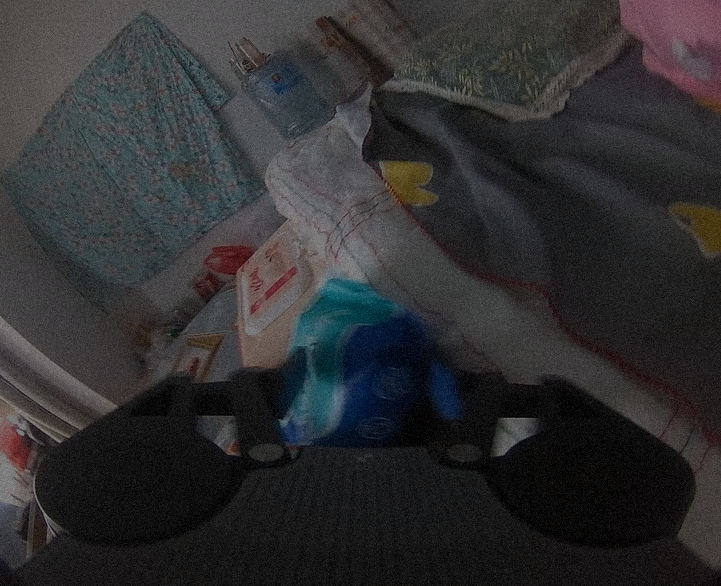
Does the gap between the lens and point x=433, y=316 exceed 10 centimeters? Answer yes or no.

Yes.

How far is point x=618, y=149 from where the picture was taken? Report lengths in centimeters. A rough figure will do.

18

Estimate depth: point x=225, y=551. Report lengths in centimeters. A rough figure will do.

3

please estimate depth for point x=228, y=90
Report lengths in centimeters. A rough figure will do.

129

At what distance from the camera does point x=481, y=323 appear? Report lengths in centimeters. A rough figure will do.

15

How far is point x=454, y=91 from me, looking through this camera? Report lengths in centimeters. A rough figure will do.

33

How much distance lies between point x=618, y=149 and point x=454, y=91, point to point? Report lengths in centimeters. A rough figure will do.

21

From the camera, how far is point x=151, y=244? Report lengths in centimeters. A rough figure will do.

137

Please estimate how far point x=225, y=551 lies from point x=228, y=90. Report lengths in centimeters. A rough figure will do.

170

